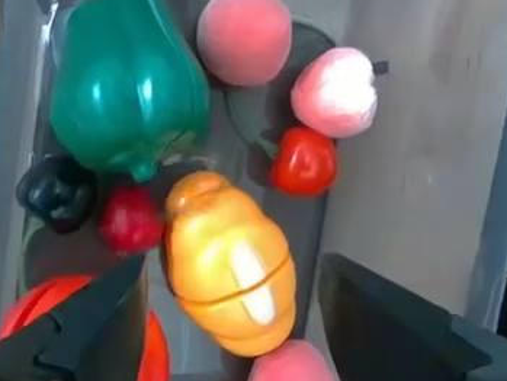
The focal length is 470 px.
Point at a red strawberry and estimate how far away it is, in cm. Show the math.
Location: (304, 160)
Endpoints: (296, 194), (316, 132)
Size in pixels = sqrt((316 - 296)**2 + (194 - 132)**2) = 65 px
True size ~ 2.4 cm
Depth = focal length * true size / size in pixels = 470 * 2.4 / 65 = 17.4 cm
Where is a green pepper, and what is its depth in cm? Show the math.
Location: (127, 82)
Endpoints: (57, 66), (208, 98)
Size in pixels = sqrt((208 - 57)**2 + (98 - 66)**2) = 154 px
True size ~ 4.5 cm
Depth = focal length * true size / size in pixels = 470 * 4.5 / 154 = 13.7 cm
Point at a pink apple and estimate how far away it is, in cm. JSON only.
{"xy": [333, 90], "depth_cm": 16.5}
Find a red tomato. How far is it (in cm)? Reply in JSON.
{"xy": [151, 378], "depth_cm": 14.4}
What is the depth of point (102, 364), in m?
0.07
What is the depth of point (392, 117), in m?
0.18
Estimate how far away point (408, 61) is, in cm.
17.0
